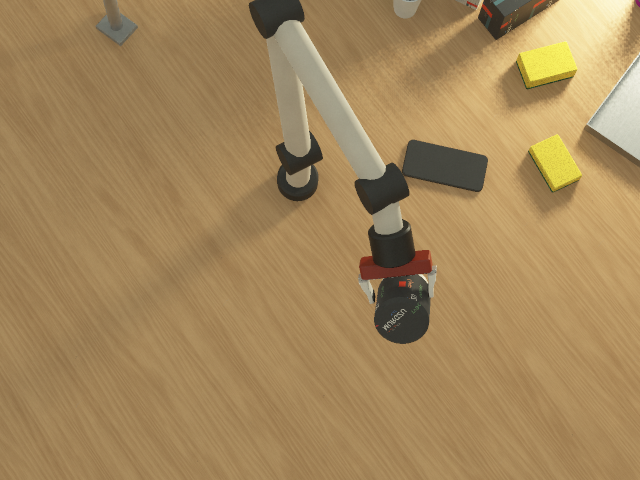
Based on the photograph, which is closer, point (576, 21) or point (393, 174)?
point (393, 174)

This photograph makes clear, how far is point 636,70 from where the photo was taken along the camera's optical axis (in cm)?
247.2

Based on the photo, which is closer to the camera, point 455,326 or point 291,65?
point 291,65

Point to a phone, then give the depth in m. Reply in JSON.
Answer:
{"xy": [445, 165], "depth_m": 2.388}

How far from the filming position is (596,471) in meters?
2.225

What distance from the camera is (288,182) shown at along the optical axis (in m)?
2.332

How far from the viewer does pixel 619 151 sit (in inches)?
94.92

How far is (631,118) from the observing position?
8.003 feet

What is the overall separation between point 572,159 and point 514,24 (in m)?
0.308

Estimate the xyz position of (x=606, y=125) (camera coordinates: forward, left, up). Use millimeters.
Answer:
(2433, -571, 228)

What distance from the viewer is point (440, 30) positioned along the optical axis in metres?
2.487

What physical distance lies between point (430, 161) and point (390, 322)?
0.513 metres

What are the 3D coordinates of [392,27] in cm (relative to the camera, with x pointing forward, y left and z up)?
(248.5, -14.8, 43.3)

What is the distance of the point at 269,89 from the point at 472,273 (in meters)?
0.544

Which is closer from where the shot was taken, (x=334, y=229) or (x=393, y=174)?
(x=393, y=174)

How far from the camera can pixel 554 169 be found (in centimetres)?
237.6

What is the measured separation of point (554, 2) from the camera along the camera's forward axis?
2510 mm

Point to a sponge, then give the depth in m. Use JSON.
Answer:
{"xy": [555, 163], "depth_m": 2.380}

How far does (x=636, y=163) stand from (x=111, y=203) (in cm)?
103.0
